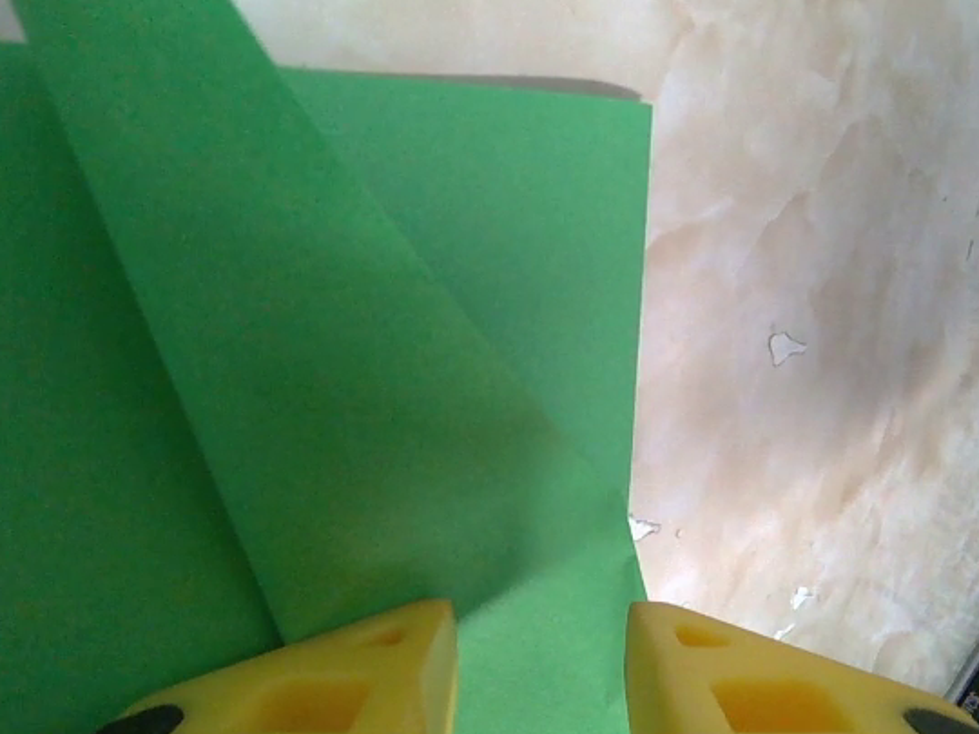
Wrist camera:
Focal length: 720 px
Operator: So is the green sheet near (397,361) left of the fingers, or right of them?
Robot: left
